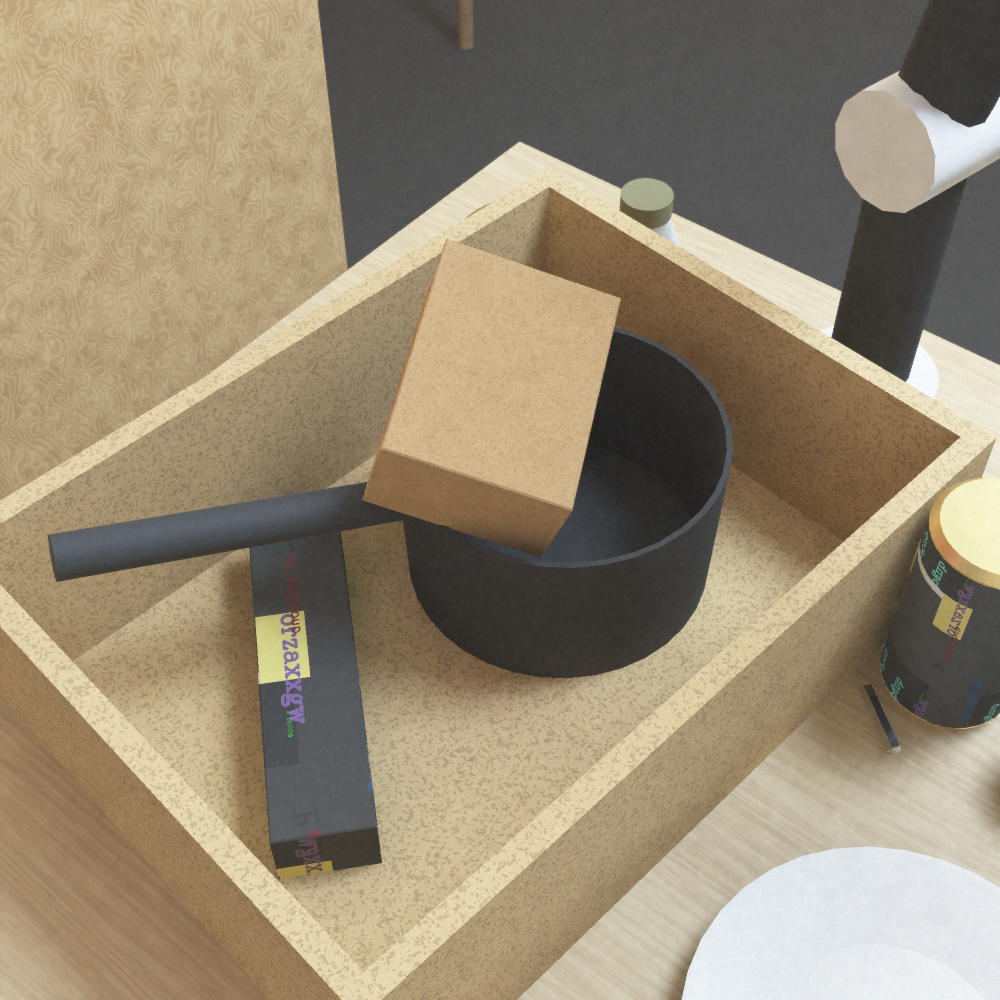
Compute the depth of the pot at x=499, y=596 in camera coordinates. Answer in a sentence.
It's about 27.0 inches away.
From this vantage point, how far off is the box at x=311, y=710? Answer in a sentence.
The box at x=311, y=710 sits about 26.6 inches away.
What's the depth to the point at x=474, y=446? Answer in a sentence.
The camera is 25.0 inches from the point at x=474, y=446.
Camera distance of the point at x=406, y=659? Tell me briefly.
Somewhere near 29.1 inches.
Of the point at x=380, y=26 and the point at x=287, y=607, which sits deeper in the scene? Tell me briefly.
The point at x=380, y=26, by depth.
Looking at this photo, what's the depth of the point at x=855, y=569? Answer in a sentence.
The point at x=855, y=569 sits about 24.8 inches away.
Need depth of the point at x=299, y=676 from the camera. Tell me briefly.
About 27.1 inches.
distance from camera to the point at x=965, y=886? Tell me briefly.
Looks like 25.1 inches.
